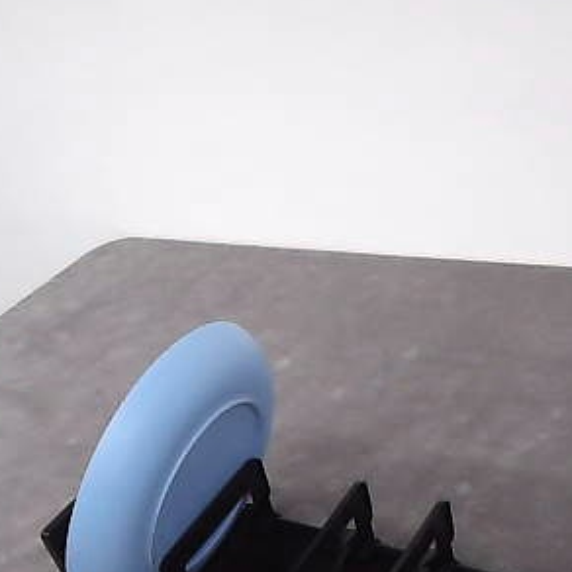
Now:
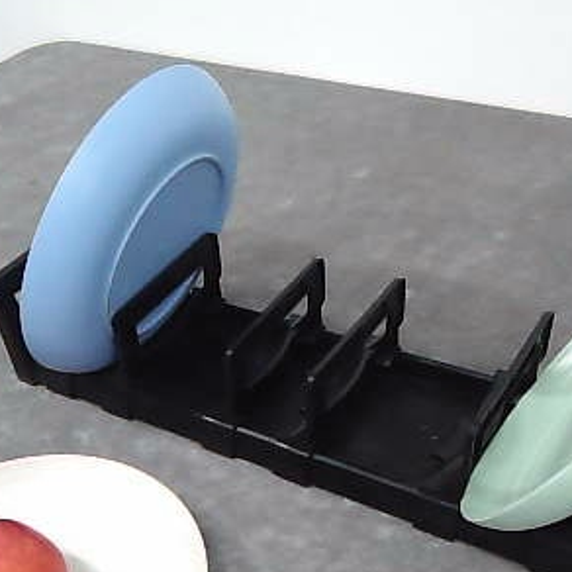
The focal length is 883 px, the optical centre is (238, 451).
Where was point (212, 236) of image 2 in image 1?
[256, 460]
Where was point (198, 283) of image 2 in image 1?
[248, 503]
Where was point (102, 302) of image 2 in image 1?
[147, 554]
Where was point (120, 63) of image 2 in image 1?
[177, 256]
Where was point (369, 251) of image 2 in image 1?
[421, 442]
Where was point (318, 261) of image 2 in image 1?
[360, 484]
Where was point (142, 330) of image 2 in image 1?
[191, 565]
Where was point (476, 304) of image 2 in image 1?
[537, 496]
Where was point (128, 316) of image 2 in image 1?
[175, 559]
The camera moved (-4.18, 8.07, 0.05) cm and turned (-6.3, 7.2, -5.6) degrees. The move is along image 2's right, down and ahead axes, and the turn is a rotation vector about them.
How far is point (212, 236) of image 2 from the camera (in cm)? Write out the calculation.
Same point in image 1: (256, 460)
Lens distortion: small
Corrected for the turn = (256, 460) rotated by (6.3, -7.2, 5.6) degrees = (148, 359)
Disparity in y = 359 - 236 = 123 px
Pixels from centre = 359 - 451 = -92 px
Depth = (focal length * move down - pixels from centre * move ahead) / disparity = (883 * 8.07 - (-92) * 0.05) / 123 = (7125.81 - (-4.6)) / 123 = 7130.41 / 123 = 58.0 cm
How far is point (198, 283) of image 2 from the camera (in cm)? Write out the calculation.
Same point in image 1: (248, 503)
Lens distortion: small
Corrected for the turn = (248, 503) rotated by (6.3, -7.2, 5.6) degrees = (136, 401)
Disparity in y = 401 - 283 = 118 px
Pixels from centre = 401 - 451 = -50 px
Depth = (focal length * move down - pixels from centre * move ahead) / disparity = (883 * 8.07 - (-50) * 0.05) / 118 = (7125.81 - (-2.5)) / 118 = 7128.31 / 118 = 60.4 cm
